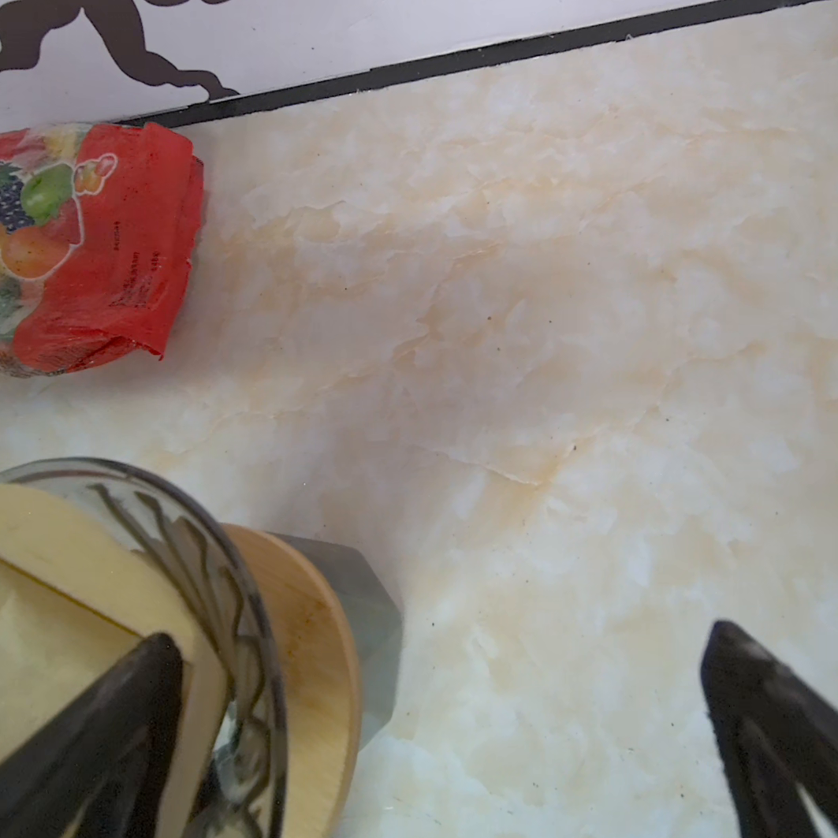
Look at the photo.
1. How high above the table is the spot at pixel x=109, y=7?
It's 5.3 cm up.
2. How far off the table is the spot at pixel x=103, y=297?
Its height is 3.4 cm.
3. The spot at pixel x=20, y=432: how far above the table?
Its height is 0.0 cm.
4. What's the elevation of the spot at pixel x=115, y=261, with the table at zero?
Its height is 3.8 cm.
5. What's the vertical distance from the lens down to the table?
The camera is at 26.8 cm.
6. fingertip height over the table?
The tips are 16.2 cm up.
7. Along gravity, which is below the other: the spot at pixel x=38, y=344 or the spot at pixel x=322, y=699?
The spot at pixel x=38, y=344 is lower.
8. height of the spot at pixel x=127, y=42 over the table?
Its height is 3.1 cm.
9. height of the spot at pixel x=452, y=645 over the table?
Its height is 0.0 cm.
